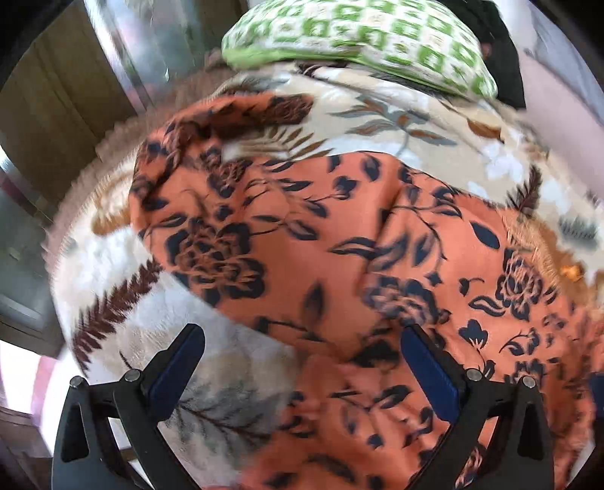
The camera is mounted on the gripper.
At what distance from the camera does the leaf-print blanket @ (396, 112) appear in mm? About 250 millimetres
At what distance from the camera does the surface at (460, 230) appear in mm? About 133 millimetres
At what distance from the camera does the surface at (329, 337) appear in mm? About 124 millimetres
At what distance from the camera does the surface at (145, 338) appear in mm? About 144 millimetres
